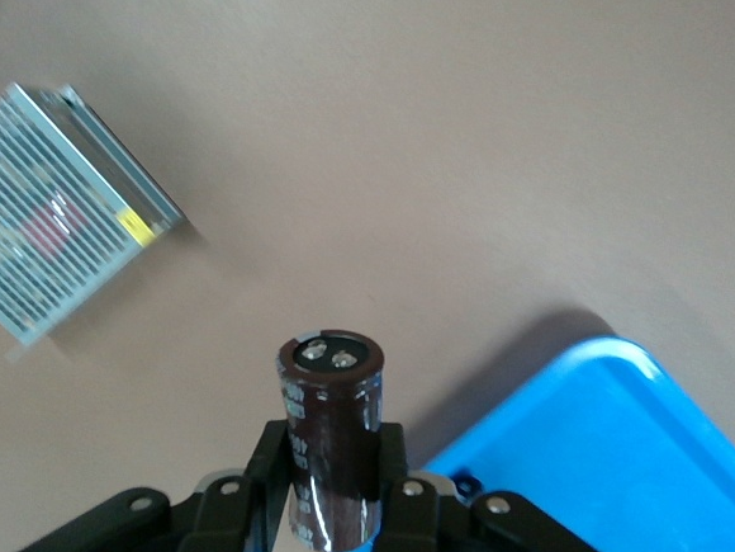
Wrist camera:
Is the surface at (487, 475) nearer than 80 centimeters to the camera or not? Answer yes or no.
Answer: yes
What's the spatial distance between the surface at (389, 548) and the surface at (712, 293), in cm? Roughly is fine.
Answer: approx. 32 centimeters
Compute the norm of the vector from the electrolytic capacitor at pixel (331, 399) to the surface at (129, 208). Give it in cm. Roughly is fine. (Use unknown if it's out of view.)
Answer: approx. 19 centimeters
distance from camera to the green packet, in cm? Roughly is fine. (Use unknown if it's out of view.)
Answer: unknown
